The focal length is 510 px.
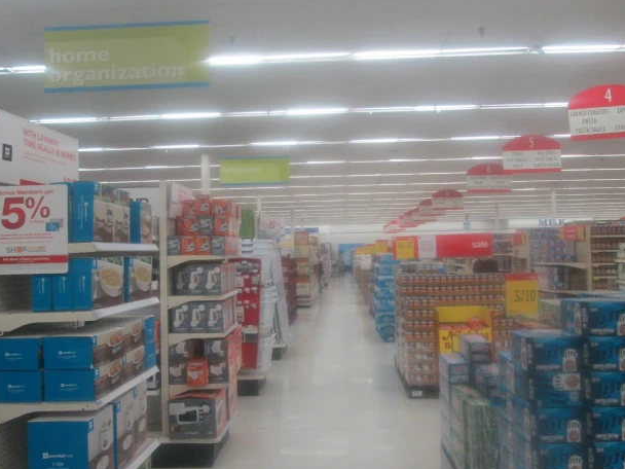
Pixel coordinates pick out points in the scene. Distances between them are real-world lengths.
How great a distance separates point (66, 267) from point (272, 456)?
2929 millimetres

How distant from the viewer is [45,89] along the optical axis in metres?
4.38

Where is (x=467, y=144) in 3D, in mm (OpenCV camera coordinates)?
(4030, -2345, 13285)

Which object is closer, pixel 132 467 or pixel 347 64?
pixel 132 467

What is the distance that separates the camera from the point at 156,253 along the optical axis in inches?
182

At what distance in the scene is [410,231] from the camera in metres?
43.4

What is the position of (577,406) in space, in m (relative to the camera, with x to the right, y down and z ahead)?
(1.08, 0.70, 2.09)

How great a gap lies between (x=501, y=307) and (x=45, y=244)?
5620 mm

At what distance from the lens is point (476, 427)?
9.67ft

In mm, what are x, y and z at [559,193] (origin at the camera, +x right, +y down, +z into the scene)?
(11486, -1889, 23731)

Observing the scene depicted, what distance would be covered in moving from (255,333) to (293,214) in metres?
24.3

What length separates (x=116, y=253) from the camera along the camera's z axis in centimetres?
361

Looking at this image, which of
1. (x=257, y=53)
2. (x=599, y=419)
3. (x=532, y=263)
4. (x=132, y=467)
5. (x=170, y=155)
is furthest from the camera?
(x=170, y=155)

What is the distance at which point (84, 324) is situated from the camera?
303 centimetres

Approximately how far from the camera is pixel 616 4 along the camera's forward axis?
18.9 feet

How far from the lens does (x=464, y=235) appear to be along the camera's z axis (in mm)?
9755

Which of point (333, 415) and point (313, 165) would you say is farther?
point (313, 165)

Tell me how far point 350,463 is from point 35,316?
3007mm

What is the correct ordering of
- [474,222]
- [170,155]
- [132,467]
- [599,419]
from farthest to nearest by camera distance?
1. [474,222]
2. [170,155]
3. [132,467]
4. [599,419]

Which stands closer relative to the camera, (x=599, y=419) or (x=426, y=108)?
(x=599, y=419)

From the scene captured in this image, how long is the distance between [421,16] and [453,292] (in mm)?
3402

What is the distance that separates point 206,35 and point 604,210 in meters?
35.6

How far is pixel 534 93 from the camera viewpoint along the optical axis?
355 inches
